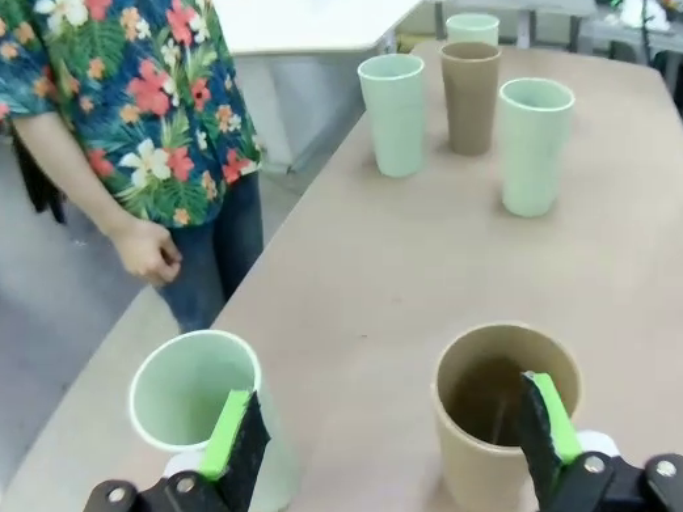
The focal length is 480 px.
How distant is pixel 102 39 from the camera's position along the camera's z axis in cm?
55.7

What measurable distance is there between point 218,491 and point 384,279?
454mm

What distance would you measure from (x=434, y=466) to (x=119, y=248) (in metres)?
0.593

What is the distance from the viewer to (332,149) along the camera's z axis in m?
2.548

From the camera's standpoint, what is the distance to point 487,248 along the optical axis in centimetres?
55.0

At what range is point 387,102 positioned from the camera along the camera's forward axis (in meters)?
0.595

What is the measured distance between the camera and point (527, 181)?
0.542 meters

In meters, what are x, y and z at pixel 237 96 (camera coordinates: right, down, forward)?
(-0.191, -0.294, 0.828)

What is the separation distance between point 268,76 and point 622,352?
6.685ft

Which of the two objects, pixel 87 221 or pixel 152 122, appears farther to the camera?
pixel 87 221

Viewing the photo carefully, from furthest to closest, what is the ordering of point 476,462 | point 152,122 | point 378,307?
1. point 152,122
2. point 378,307
3. point 476,462

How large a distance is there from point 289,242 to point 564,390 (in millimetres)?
418

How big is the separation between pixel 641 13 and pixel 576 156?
1.501 m

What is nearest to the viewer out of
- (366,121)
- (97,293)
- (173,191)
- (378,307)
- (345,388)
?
(345,388)

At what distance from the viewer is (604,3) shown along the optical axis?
185.6cm

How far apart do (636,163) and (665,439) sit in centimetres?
46.6

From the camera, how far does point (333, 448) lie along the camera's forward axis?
0.395 metres

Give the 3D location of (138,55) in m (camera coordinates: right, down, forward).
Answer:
(-0.292, -0.288, 0.598)

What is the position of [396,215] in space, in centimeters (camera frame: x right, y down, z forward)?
(7.2, -5.3, 61.7)

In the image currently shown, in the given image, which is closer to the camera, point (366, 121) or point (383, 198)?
point (383, 198)

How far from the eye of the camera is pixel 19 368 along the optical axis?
1.671 meters

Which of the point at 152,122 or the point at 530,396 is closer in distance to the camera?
the point at 530,396

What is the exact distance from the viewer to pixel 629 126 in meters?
0.717
